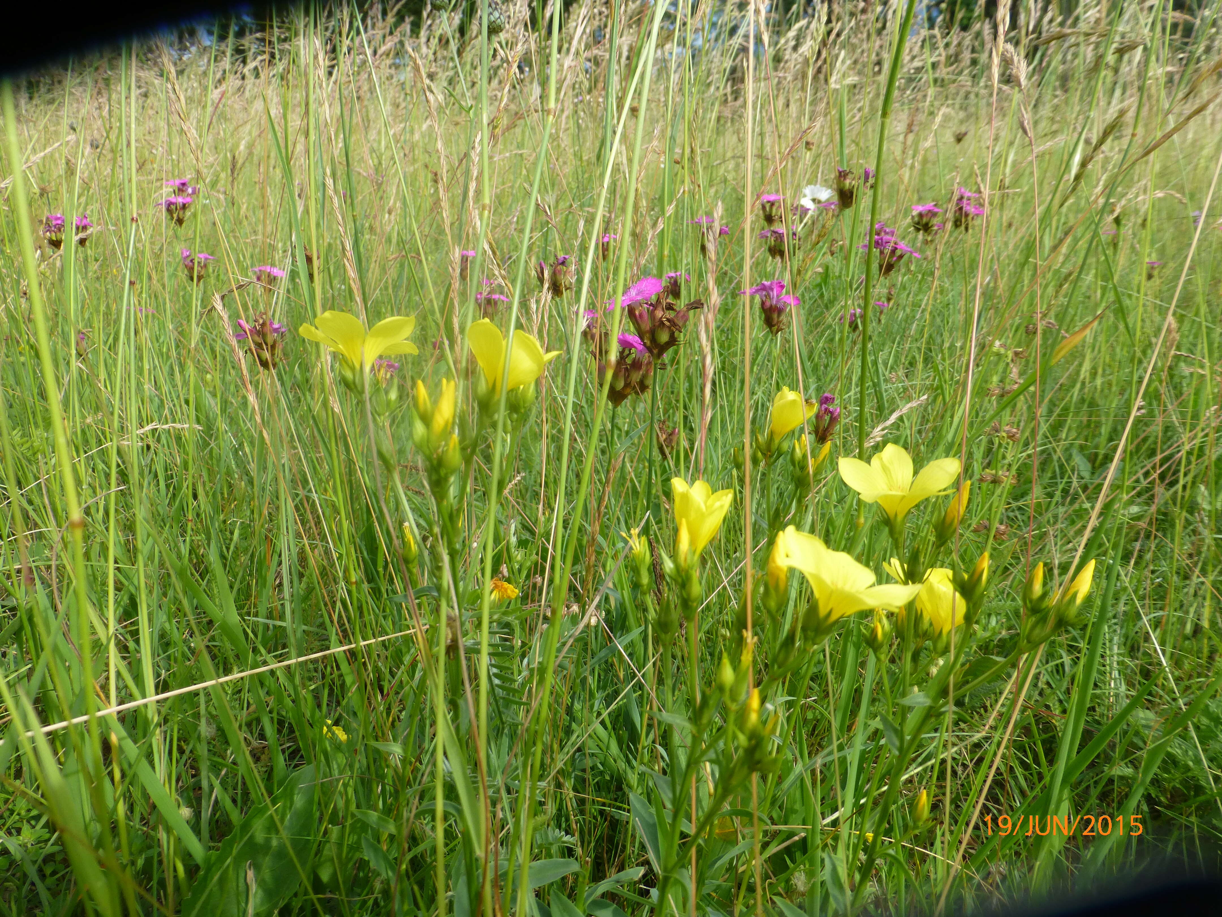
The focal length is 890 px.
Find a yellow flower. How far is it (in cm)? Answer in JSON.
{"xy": [840, 578], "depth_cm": 20.4}
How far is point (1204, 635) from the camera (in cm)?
38.2
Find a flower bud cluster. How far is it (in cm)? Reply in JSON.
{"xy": [436, 434], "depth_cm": 20.2}
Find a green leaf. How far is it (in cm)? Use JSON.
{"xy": [647, 828], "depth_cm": 25.5}
